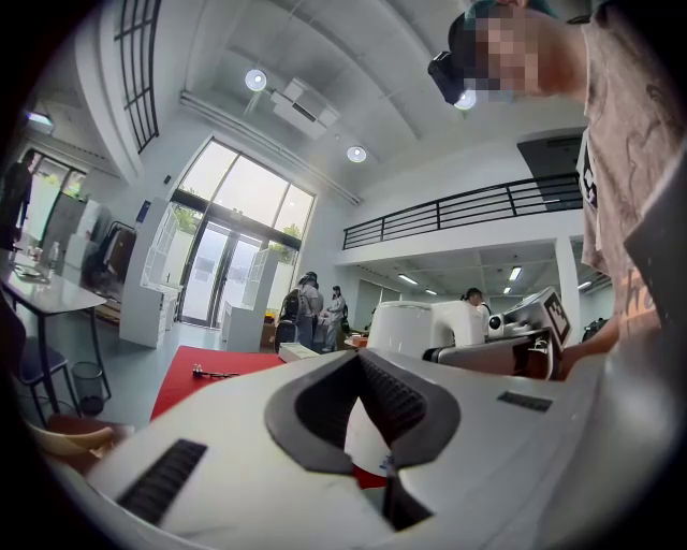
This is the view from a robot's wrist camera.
[INFO] viewer distance to the surface at 374,355: 0.1 m
[INFO] the surface at 430,144 distance from viewpoint: 2.8 m
[INFO] depth to the surface at 443,147: 2.7 m
[INFO] nearer the camera, the surface at 217,191 or the surface at 258,386: The surface at 258,386
[INFO] the surface at 425,210 z-depth: 2.9 m
[INFO] est. distance the surface at 256,204 to the surface at 217,191: 0.9 m
[INFO] the surface at 256,204 distance to camera: 3.2 m
